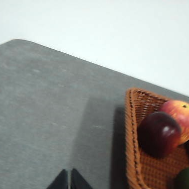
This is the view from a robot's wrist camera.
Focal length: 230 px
How big is the gap between the gripper tips and the apple @ (180, 115)? Tell me briefly. Answer: About 30.8 centimetres straight-line.
fingertips to the dark fruit @ (158, 134) under 10 centimetres? Answer: No
